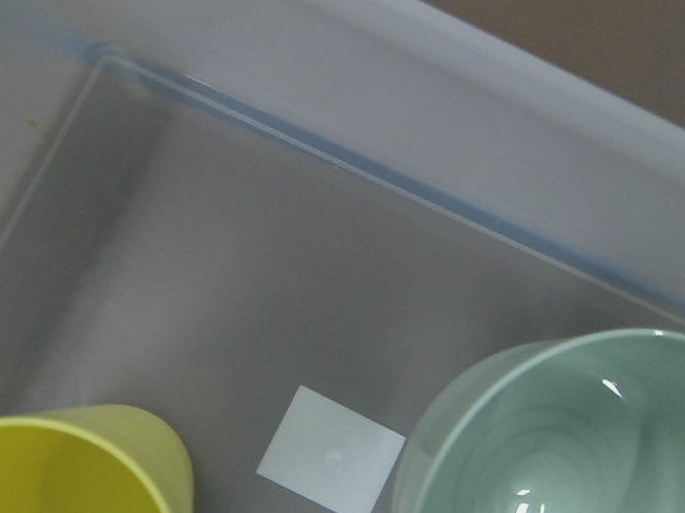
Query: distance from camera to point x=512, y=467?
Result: approximately 21.6 centimetres
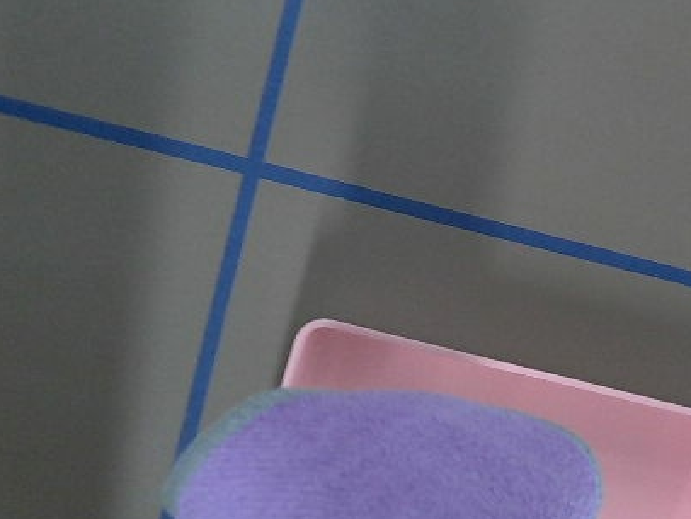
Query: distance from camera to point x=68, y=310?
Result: approximately 49.2 centimetres
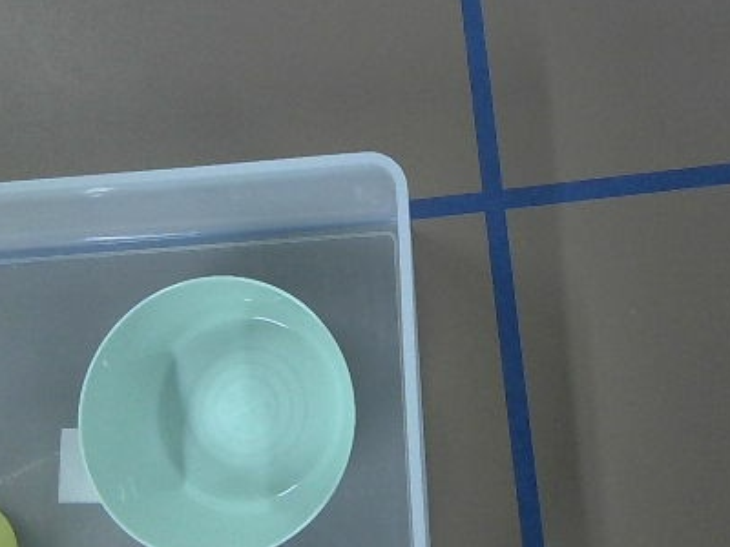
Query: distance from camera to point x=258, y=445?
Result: approximately 41.2 centimetres
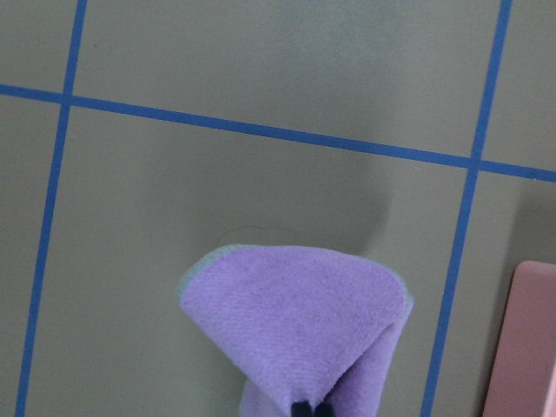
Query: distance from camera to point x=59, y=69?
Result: approximately 40.0 centimetres
